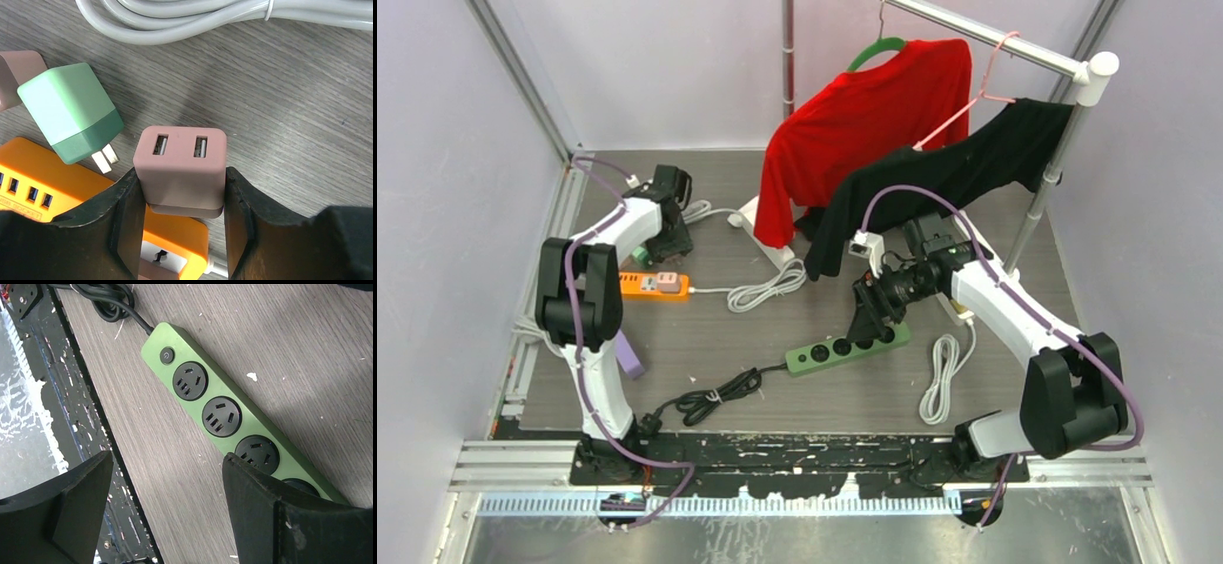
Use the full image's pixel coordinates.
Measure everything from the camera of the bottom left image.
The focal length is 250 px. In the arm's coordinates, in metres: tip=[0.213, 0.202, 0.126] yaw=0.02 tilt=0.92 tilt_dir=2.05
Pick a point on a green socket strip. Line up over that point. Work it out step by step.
Green socket strip: at (218, 412)
Where the gripper would land: (217, 440)
Error right in the picture ≈ 0.001 m
Error up in the picture ≈ 0.025 m
Picture right, in the arm's axes = (cos(yaw), sin(yaw)) = (cos(0.02), sin(0.02)) = (1.000, 0.020)
Picture up, in the arm's axes = (-sin(yaw), cos(yaw)) = (-0.020, 1.000)
Move = error right × picture right + error up × picture up = 0.001 × (1.000, 0.020) + 0.025 × (-0.020, 1.000) = (0.001, 0.025) m
New position = tip + move = (0.213, 0.202) + (0.001, 0.025) = (0.214, 0.227) m
Length of the move = √(0.001² + 0.025²) = 0.025 m
Already lined up (within 0.02 m)? 0.025 ≥ 0.02, so no
